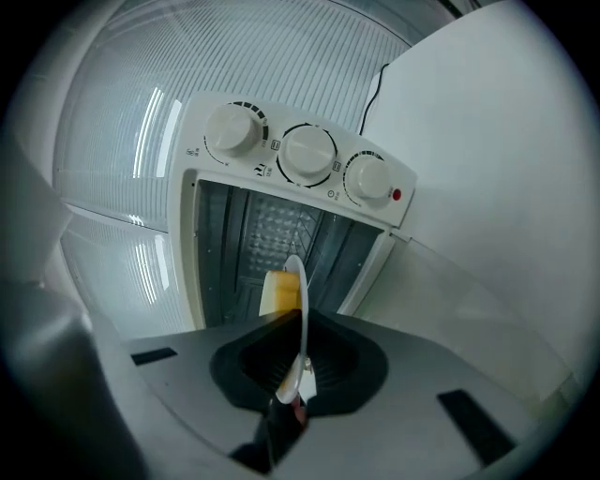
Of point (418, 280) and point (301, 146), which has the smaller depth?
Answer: point (301, 146)
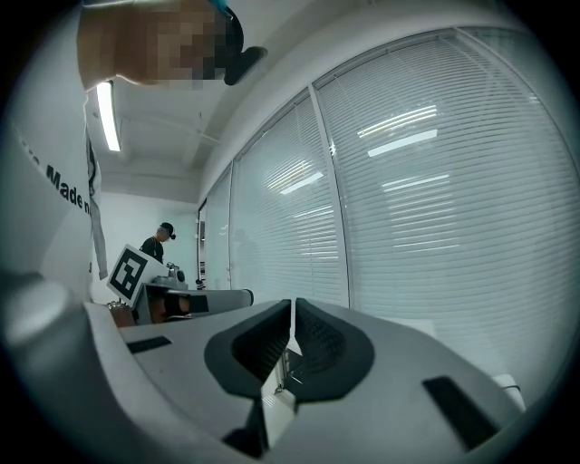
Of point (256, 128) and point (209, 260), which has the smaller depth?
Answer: point (256, 128)
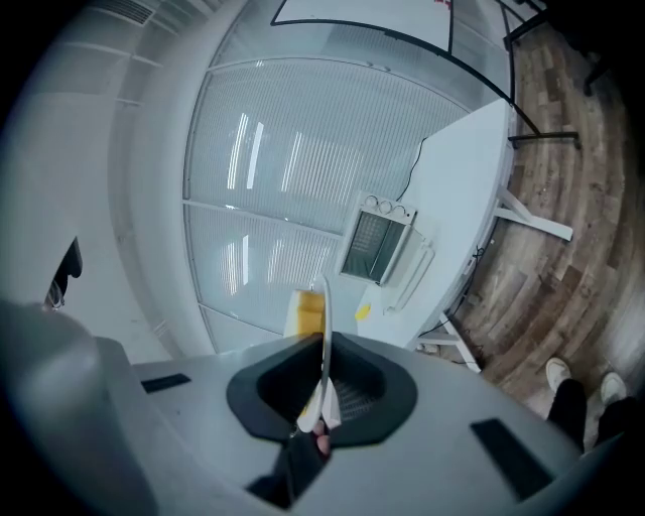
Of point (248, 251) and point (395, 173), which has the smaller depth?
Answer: point (395, 173)
